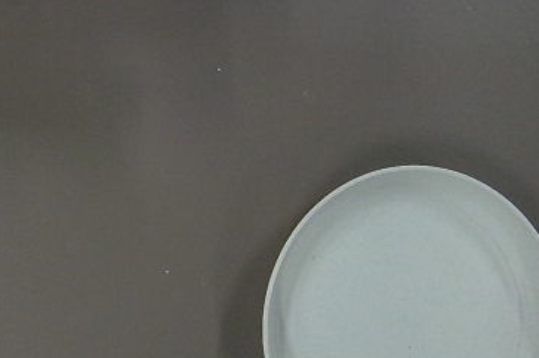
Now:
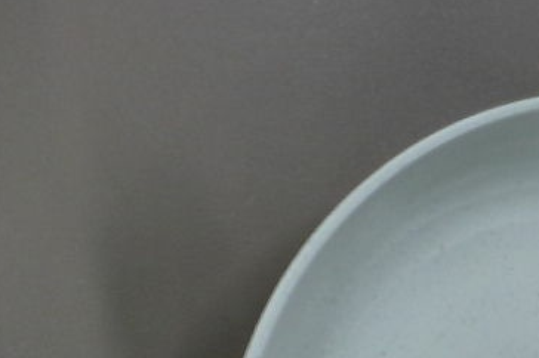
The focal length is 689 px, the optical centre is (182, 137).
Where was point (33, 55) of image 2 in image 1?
[226, 124]
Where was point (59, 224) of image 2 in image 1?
[230, 185]
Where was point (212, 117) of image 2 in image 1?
[288, 154]
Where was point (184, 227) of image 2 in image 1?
[273, 192]
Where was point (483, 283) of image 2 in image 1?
[380, 227]
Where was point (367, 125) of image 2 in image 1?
[345, 163]
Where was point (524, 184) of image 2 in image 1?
[400, 192]
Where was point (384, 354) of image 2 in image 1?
[339, 247]
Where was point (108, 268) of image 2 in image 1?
[245, 203]
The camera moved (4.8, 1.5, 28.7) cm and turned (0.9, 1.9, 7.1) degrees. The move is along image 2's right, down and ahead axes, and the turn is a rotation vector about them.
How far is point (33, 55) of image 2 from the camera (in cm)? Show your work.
Same point in image 1: (226, 124)
Lens distortion: small
With the camera's turn undone = (226, 124) rotated by (-0.9, -1.9, -7.1) degrees = (202, 131)
Shift in x = 202 − 33 = 169 px
Pixels from centre = 202 − 182 = 20 px
Depth = (focal length × move right − pixels from centre × move ahead) / shift = (689 × 4.8 − 20 × 28.7) / 169 = (3307.2 − 574) / 169 = 2733.2 / 169 = 16.2 cm
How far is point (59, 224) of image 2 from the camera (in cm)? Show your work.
Same point in image 1: (230, 185)
Lens distortion: small
With the camera's turn undone = (230, 185) rotated by (-0.9, -1.9, -7.1) degrees = (213, 191)
Shift in x = 213 − 59 = 154 px
Pixels from centre = 213 − 182 = 31 px
Depth = (focal length × move right − pixels from centre × move ahead) / shift = (689 × 4.8 − 31 × 28.7) / 154 = (3307.2 − 889.7) / 154 = 2417.5 / 154 = 15.7 cm
